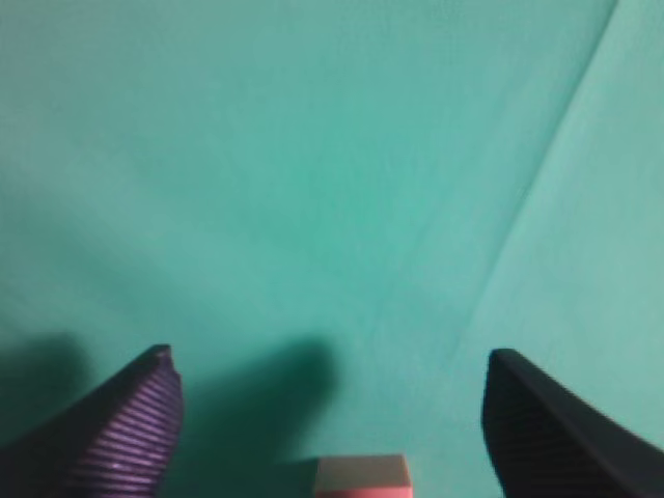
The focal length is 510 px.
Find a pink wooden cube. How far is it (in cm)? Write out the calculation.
Position in the image: (381, 476)
Edge pixels: (316, 476), (409, 476)
Apparent size = 409 − 316 = 93 px
True size ≈ 3.0 cm
Depth = focal length × true size / apparent size = 510 × 3.0 / 93 = 16.5 cm
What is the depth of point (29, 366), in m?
0.194
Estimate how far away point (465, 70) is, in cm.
18.4
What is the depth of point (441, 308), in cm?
18.0
